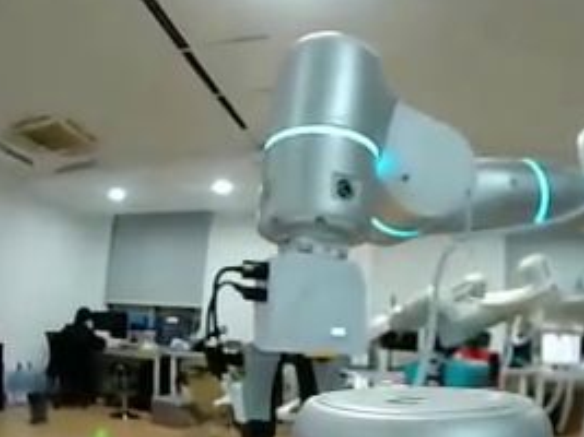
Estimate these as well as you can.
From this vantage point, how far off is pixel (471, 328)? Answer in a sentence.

In this image, the depth of pixel (471, 328) is roughly 1447 millimetres.

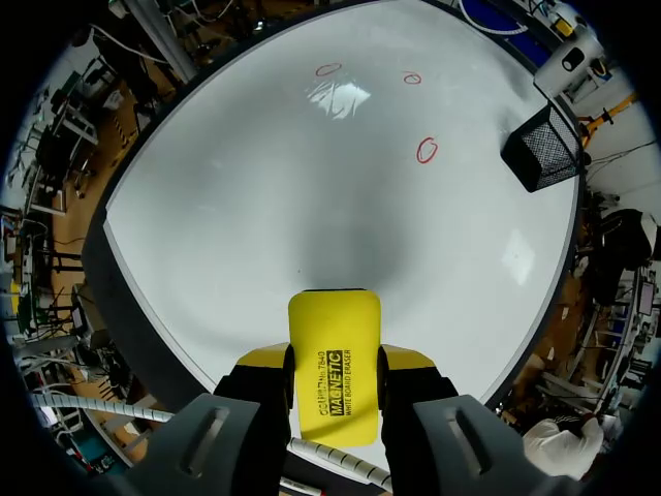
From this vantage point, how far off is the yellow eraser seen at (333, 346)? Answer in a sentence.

In this image, the depth of the yellow eraser seen at (333, 346) is roughly 98 millimetres.

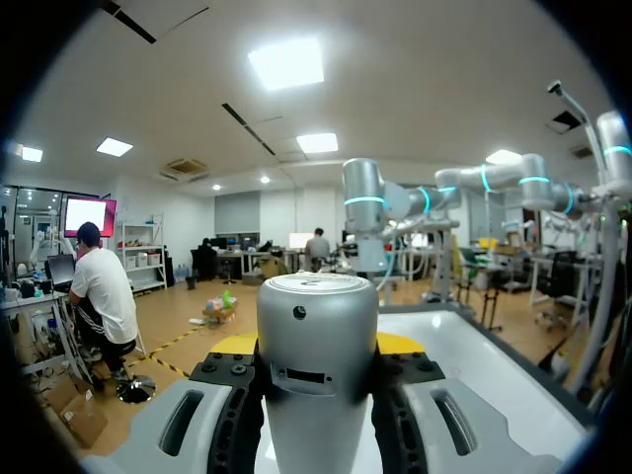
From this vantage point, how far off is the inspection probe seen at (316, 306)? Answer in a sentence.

In this image, the depth of the inspection probe seen at (316, 306) is roughly 69 millimetres.

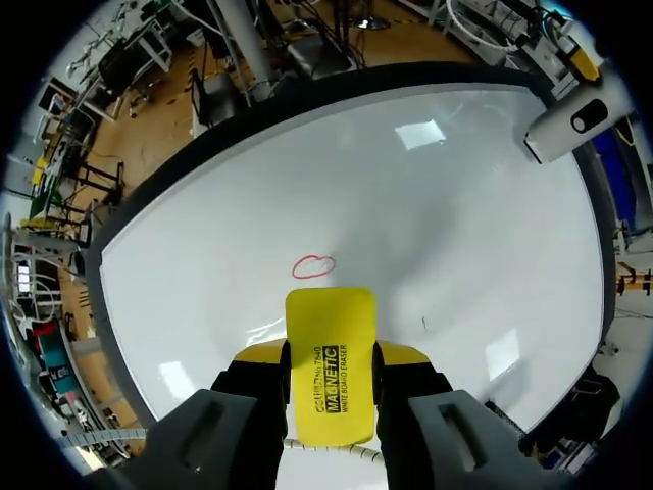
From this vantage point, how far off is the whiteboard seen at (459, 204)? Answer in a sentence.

In this image, the depth of the whiteboard seen at (459, 204) is roughly 181 millimetres.

